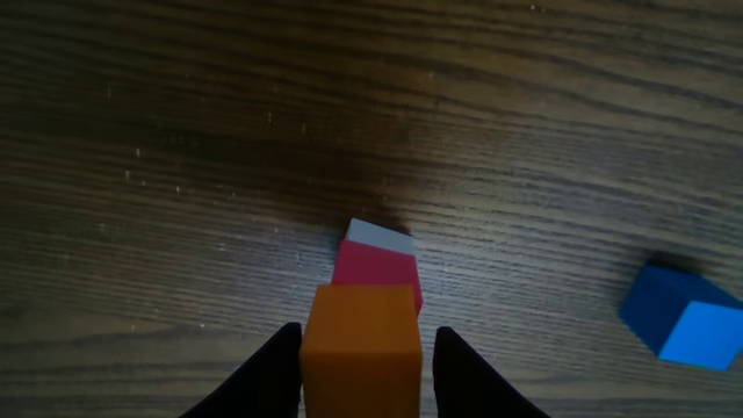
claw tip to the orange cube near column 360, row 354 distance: 2.0 cm
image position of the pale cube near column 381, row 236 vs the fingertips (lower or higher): higher
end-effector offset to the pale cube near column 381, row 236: 0.3 cm right / 0.2 cm up / 5.3 cm forward
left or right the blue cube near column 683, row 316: right
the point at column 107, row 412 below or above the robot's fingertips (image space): below
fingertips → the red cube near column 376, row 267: 2.9 cm
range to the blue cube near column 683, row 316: 13.2 cm
